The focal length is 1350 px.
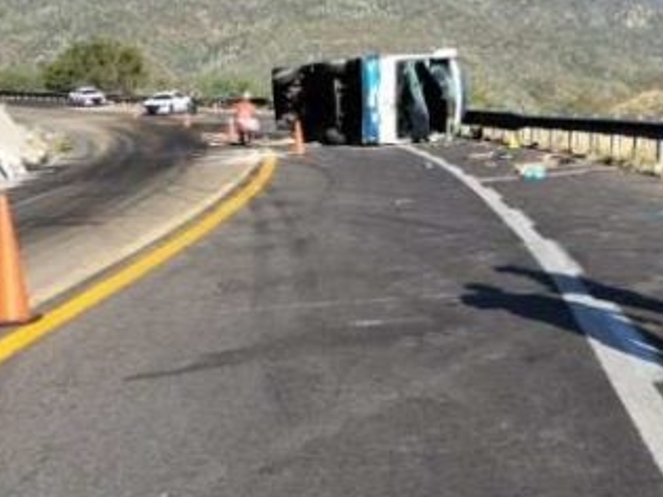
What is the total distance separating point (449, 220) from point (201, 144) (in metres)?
27.3

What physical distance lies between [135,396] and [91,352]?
1249 mm

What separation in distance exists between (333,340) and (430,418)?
193 cm

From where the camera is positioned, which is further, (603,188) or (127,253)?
(603,188)

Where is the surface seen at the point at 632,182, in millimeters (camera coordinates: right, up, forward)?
(4424, 975, 19829)

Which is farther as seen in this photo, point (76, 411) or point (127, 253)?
point (127, 253)

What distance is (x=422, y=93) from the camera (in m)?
36.3

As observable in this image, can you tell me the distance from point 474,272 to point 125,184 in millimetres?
14686

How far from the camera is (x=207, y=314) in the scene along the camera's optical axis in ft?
29.0

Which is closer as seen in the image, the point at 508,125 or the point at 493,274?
the point at 493,274

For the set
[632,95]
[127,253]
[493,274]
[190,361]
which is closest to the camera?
[190,361]

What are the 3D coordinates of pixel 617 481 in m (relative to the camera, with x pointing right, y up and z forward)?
(1.02, -0.83, 4.82)

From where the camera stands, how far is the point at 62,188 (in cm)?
2395

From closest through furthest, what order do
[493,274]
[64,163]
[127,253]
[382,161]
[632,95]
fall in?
[493,274]
[127,253]
[382,161]
[64,163]
[632,95]

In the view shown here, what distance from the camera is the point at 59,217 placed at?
17.5m

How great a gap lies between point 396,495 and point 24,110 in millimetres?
69856

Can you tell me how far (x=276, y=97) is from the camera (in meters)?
47.6

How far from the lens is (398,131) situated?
3676 centimetres

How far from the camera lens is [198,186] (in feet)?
74.4

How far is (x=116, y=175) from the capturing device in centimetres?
2695

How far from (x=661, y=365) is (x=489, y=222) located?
7.61 m

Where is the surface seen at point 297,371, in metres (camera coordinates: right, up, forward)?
(-0.17, -0.63, 6.91)

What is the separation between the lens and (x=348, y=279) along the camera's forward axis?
33.7ft
